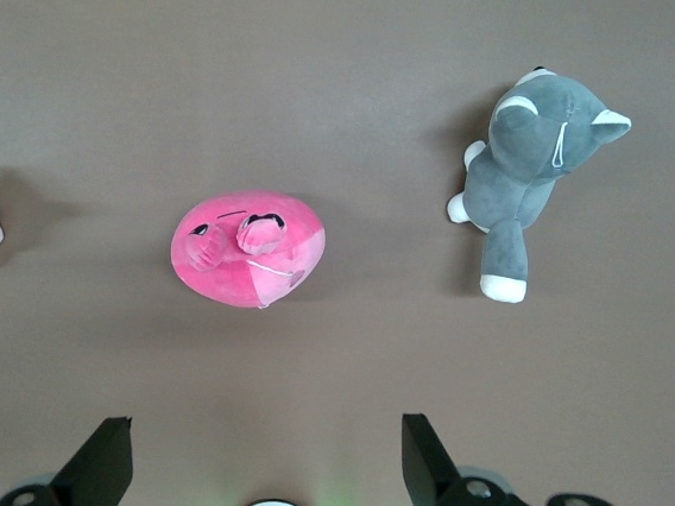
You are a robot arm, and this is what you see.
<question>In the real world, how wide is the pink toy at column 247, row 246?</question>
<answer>About 18.4 cm.</answer>
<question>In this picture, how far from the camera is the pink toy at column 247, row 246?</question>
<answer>About 46.3 cm.</answer>
